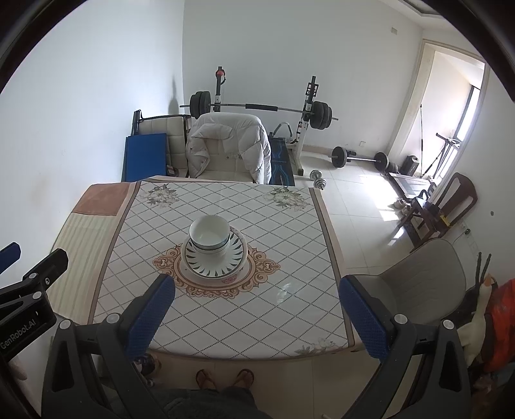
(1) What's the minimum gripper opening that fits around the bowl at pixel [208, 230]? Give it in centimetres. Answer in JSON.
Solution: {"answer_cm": 10.9}
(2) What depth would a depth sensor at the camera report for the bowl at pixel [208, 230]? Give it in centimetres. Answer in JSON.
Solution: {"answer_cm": 54.4}
